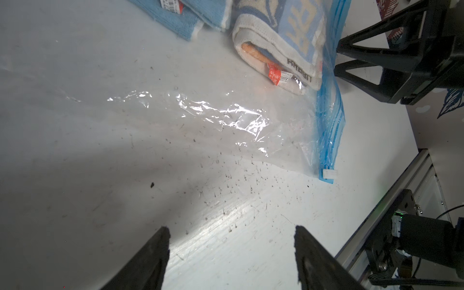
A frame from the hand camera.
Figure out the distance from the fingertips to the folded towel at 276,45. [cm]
17.2
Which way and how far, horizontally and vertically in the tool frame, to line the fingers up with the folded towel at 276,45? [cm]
4.8 right and 9.6 up
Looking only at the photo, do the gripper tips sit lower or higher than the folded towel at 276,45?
lower
